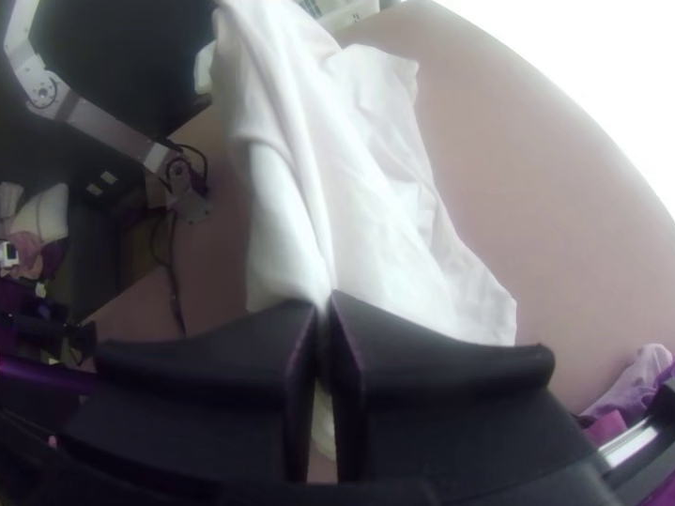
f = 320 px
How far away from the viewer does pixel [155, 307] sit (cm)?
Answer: Estimated at 51.3 centimeters.
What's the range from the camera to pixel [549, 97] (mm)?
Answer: I'd say 396 millimeters.
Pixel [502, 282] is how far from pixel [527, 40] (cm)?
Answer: roughly 47.4 centimeters
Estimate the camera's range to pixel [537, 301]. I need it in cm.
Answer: I'd say 33.4 centimeters.
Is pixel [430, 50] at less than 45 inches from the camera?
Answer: Yes.
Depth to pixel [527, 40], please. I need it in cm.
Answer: 44.0 centimeters, roughly.
